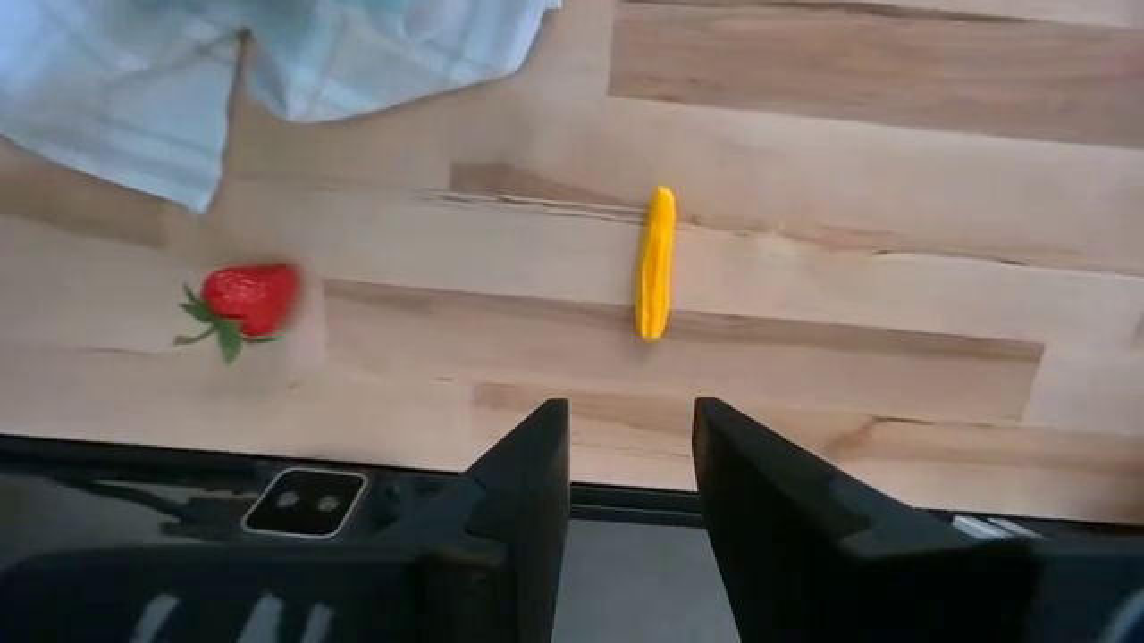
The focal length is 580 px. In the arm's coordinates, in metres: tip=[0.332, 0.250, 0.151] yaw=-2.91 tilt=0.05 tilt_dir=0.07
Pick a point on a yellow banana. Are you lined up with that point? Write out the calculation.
Yellow banana: at (653, 279)
Where the gripper would land: (627, 242)
Gap right in the image ≈ 0.011 m
Gap up in the image ≈ -0.013 m
Image right, in the arm's axes = (cos(yaw), sin(yaw)) = (cos(-2.91), sin(-2.91)) = (-0.973, -0.230)
Image up, in the arm's axes = (-sin(yaw), cos(yaw)) = (0.230, -0.973)
Move = gap right * image right + gap up * image up = 0.011 * (-0.973, -0.230) + (-0.013) * (0.230, -0.973) = (-0.014, 0.010) m
Target = tip + move = (0.332, 0.250) + (-0.014, 0.010) = (0.318, 0.260) m
Length of the move = sqrt((-0.014)^2 + 0.010^2) = 0.017 m
Lined up (within 0.02 m)? 0.017 < 0.02, so yes
